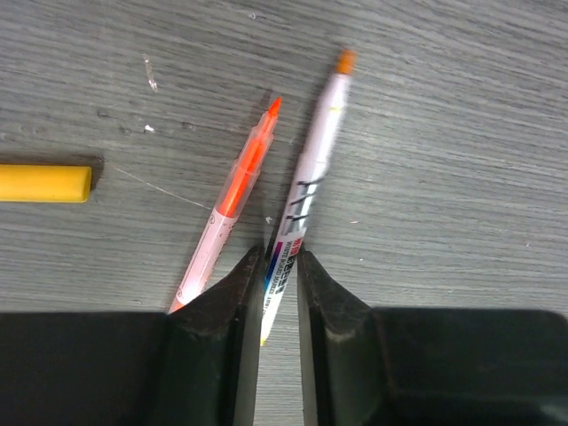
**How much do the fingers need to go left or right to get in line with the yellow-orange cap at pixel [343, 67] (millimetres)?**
right 21 millimetres

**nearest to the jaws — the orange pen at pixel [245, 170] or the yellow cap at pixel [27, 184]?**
the orange pen

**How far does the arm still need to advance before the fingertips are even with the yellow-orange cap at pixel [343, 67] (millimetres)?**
26 millimetres

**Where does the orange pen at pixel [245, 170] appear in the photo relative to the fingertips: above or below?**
above

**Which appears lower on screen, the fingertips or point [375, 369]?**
point [375, 369]

